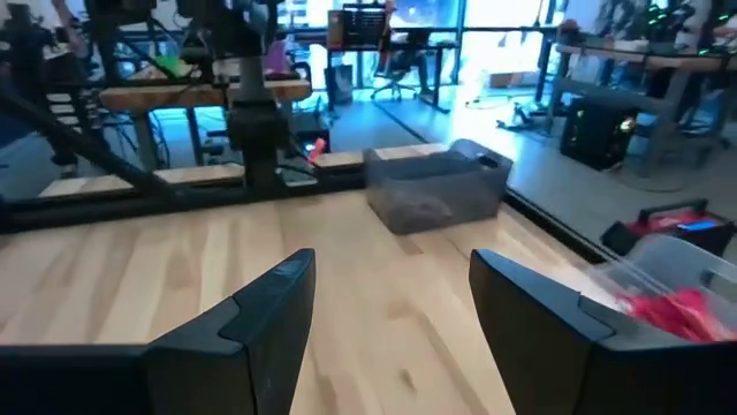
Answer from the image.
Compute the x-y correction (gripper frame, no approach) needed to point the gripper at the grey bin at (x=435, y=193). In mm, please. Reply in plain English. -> The in-plane displacement from the gripper axis to the grey bin at (x=435, y=193) amounts to 78 millimetres to the right and 98 millimetres down.
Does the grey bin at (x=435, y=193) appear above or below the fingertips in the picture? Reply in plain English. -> In the picture, the grey bin at (x=435, y=193) is above the fingertips.
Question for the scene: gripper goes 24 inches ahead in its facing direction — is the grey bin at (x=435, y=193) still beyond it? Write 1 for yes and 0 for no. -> 0
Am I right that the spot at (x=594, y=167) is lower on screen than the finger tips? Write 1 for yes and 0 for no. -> 0.
